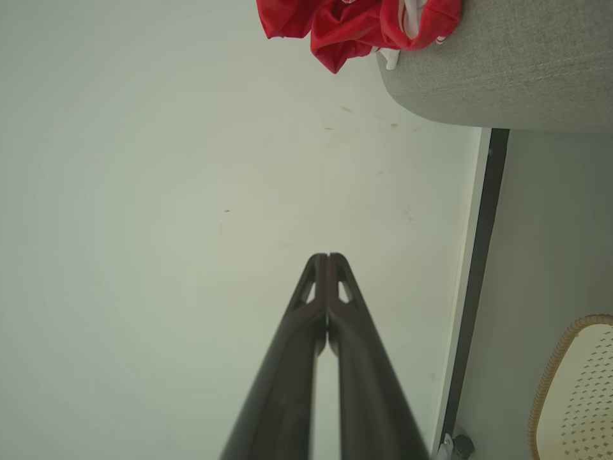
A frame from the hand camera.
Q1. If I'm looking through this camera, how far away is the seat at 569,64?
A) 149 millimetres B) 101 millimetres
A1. A

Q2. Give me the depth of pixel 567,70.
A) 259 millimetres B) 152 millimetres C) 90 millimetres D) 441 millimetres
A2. B

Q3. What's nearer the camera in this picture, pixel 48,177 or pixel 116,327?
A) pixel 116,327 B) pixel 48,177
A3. B

